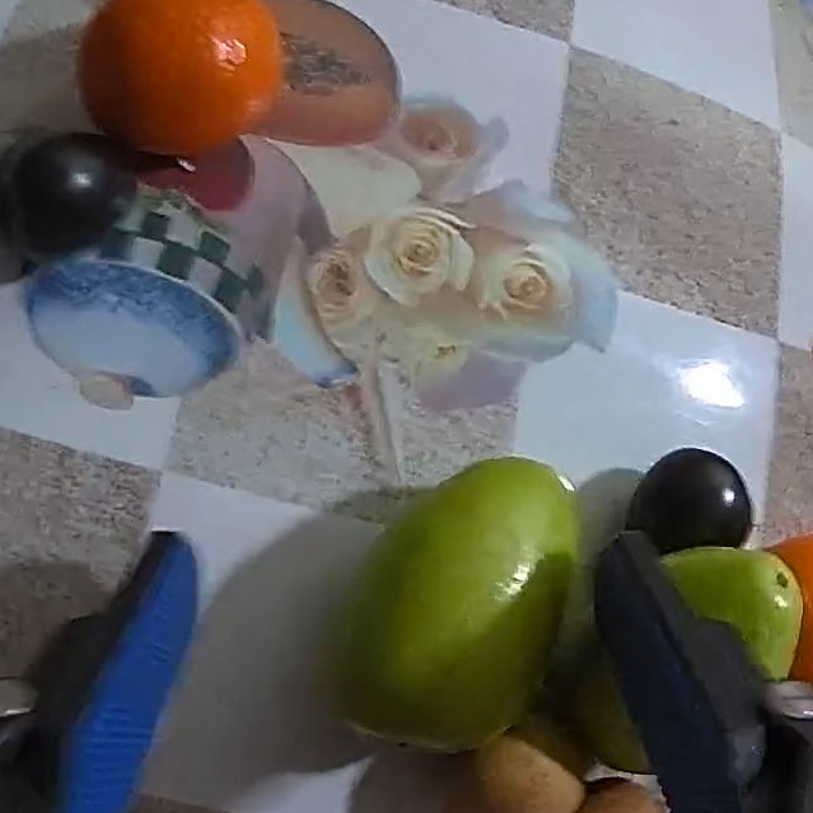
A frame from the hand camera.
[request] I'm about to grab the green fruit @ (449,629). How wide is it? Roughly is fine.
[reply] 32 millimeters
